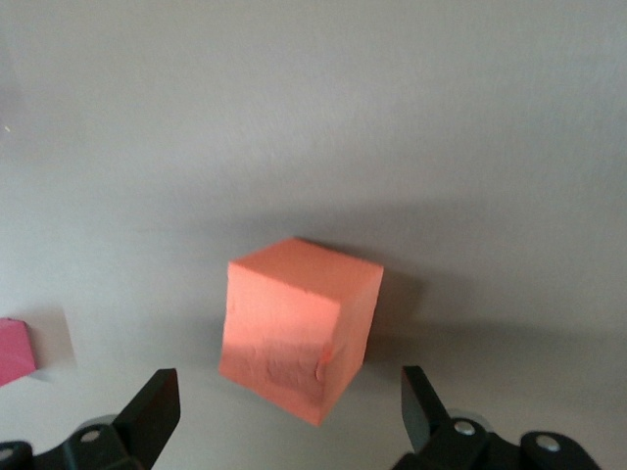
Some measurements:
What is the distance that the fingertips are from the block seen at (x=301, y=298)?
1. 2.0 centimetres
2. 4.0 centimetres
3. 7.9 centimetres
2

